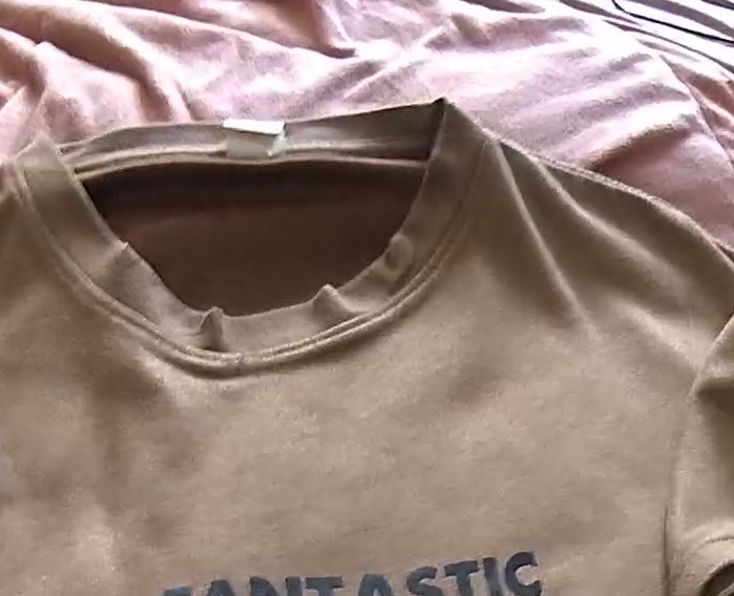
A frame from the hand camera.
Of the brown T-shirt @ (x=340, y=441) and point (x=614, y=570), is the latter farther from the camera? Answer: no
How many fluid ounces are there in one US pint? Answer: There are 16 US fluid ounces in one US pint.
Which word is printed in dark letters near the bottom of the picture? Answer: Fantastic
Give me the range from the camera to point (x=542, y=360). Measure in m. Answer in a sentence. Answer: It's 0.234 metres away.
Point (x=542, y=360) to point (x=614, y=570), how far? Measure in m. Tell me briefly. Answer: About 0.085 metres, straight-line.
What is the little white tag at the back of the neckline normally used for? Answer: It usually shows details such as the brand, size or care instructions.
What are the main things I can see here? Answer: A brown shirt and pink fabric
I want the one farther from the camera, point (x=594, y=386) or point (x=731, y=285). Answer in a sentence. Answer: It would be point (x=731, y=285).
